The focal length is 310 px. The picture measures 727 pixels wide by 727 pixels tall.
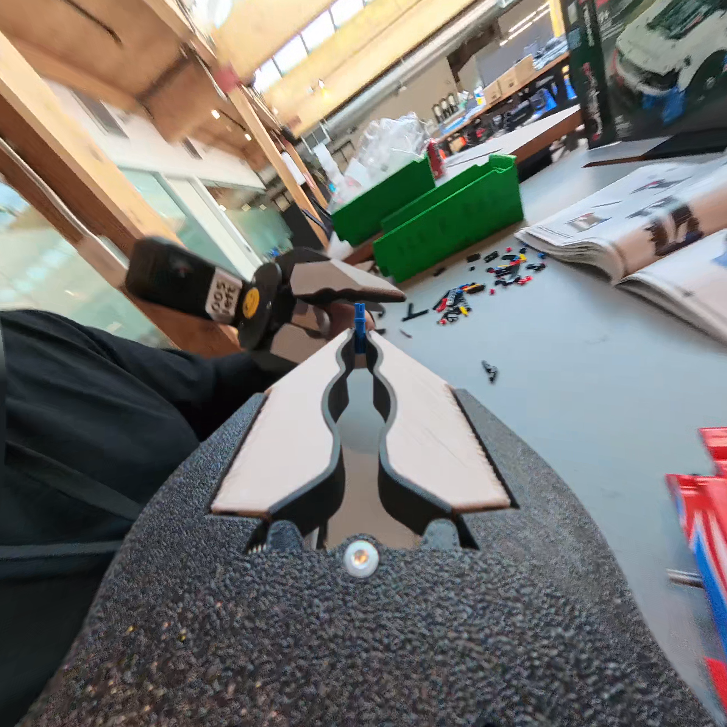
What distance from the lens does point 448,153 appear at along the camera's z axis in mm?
4412

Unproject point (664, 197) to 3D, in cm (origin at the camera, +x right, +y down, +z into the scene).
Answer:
(31.1, -17.2, 31.6)

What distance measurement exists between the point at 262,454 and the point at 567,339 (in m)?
0.298

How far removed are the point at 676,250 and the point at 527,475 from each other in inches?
13.17

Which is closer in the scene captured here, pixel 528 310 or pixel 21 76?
pixel 528 310

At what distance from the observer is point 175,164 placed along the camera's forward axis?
14.190ft

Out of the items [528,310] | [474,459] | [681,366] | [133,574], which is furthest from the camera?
[528,310]

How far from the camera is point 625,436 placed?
0.631 ft

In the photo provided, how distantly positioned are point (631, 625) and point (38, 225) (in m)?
3.970

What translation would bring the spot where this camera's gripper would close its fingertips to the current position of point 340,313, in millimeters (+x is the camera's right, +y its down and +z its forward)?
(-19, -28, 107)

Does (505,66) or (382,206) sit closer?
(382,206)

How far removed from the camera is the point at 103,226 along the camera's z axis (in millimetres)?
797

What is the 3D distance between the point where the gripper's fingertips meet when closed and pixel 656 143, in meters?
0.687

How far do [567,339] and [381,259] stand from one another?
1.387 feet

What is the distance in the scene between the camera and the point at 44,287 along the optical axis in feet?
8.269

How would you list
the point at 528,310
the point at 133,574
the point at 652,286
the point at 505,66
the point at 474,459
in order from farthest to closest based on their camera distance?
1. the point at 505,66
2. the point at 528,310
3. the point at 652,286
4. the point at 474,459
5. the point at 133,574

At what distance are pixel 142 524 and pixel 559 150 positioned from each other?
1.051 meters

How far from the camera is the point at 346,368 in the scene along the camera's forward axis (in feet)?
0.412

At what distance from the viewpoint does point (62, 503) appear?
0.225 metres

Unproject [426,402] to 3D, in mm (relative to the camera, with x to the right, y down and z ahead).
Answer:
(19, 12, 92)

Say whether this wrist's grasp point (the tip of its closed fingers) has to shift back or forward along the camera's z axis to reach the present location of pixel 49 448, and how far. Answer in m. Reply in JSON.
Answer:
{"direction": "forward", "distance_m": 0.092}

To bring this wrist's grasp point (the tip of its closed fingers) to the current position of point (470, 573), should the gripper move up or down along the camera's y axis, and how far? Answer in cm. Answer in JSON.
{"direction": "down", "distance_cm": 4.8}

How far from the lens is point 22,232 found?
8.293 feet

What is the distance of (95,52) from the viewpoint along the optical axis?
10.600 feet

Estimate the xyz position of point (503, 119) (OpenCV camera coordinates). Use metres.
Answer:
(1.524, -2.651, 3.313)

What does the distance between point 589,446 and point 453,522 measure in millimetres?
190

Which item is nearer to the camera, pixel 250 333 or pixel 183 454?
pixel 250 333
